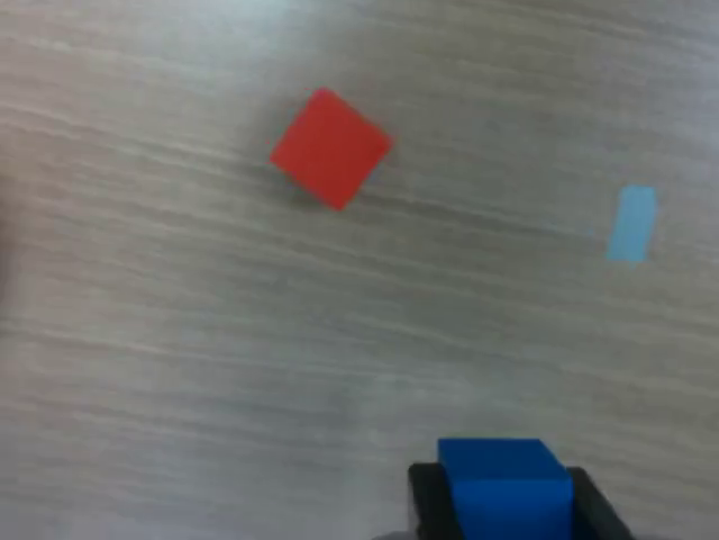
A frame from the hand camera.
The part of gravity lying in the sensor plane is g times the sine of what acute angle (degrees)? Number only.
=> 14
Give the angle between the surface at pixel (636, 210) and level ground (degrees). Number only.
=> 0
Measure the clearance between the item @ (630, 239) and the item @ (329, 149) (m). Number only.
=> 0.075
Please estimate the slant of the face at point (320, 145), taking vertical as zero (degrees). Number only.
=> 89
